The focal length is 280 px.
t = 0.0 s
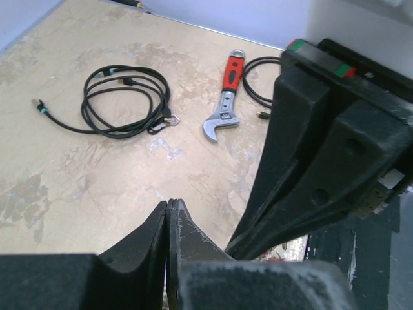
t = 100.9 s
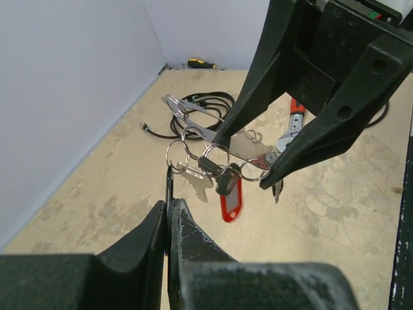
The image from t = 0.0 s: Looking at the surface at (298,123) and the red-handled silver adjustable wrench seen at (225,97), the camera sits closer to the surface at (298,123).
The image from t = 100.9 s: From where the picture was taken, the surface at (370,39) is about 0.164 m away.
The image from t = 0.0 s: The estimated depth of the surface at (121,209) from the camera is 0.423 m.
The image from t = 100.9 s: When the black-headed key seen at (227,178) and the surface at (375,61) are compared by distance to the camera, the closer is the surface at (375,61).
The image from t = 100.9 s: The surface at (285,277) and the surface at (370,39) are 0.174 m apart.
